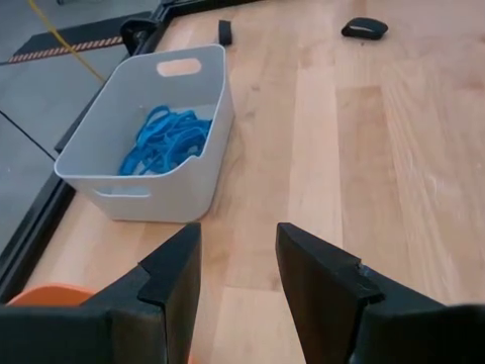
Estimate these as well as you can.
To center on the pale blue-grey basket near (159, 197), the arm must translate left.
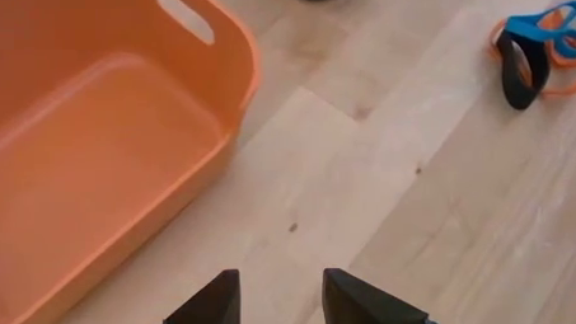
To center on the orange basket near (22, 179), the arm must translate left.
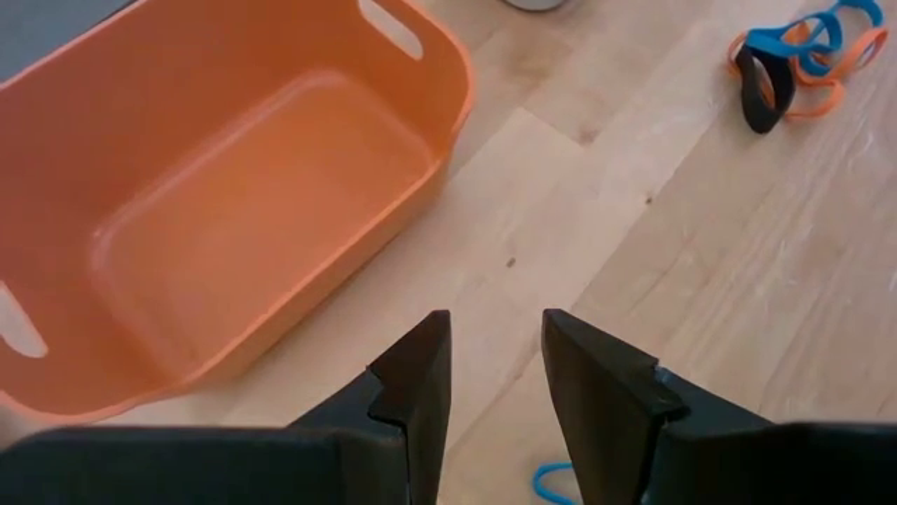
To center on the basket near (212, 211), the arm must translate left.
